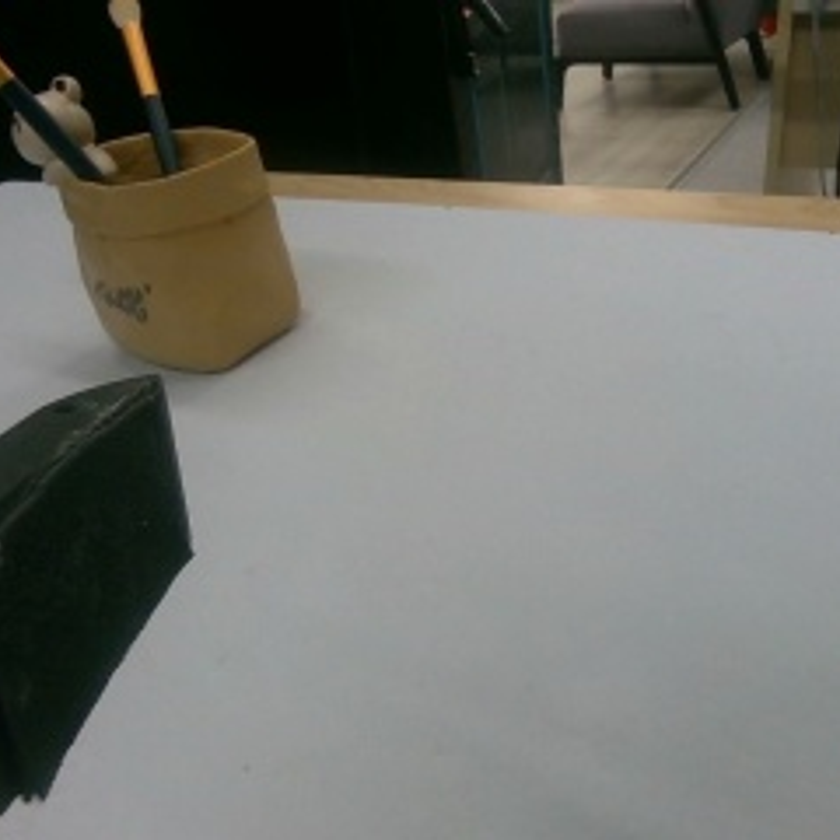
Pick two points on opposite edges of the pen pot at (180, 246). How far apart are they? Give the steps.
Actual size ≈ 7.8 cm
Edge pixels: (82, 277), (278, 226)
Size in pixels = √((278 − 82)² + (277 − 226)²) = 203 px
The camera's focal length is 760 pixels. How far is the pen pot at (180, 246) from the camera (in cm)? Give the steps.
Depth = focal length × actual size / size in pixels = 760 × 7.8 / 203 = 29.2 cm
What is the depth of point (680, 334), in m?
0.285
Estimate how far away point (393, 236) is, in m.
0.402
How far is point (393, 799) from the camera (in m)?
0.150
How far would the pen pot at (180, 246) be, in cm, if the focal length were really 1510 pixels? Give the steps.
Depth = focal length × actual size / size in pixels = 1510 × 7.8 / 203 = 58.0 cm
